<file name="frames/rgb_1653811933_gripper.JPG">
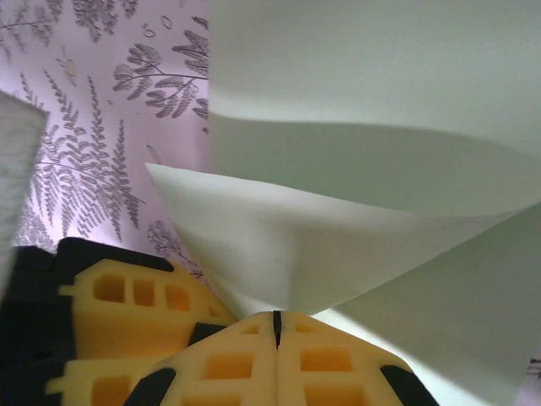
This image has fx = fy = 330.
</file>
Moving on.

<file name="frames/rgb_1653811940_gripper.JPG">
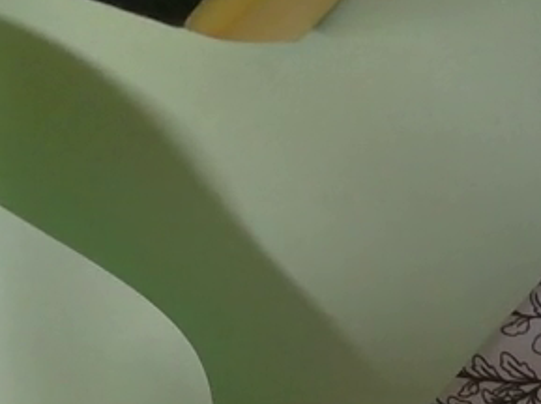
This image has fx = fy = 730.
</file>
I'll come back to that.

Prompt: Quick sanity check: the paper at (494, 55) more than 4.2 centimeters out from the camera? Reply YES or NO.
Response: YES

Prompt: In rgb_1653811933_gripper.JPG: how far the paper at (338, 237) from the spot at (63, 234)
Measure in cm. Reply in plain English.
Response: Roughly 19.1 centimeters in a straight line.

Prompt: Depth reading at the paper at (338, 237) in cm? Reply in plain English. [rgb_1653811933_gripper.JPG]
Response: It's roughly 9.0 centimeters from the lens.

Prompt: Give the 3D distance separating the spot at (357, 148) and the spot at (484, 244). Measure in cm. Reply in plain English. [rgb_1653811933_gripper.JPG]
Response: Somewhere around 3.7 centimeters.

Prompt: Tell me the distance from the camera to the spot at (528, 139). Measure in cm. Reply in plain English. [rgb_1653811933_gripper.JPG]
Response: It's 6.6 centimeters away.

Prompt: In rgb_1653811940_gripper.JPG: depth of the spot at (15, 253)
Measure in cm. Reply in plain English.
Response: Somewhere near 9.6 centimeters.

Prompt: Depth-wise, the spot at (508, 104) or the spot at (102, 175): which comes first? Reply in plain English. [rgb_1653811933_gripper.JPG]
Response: the spot at (508, 104)

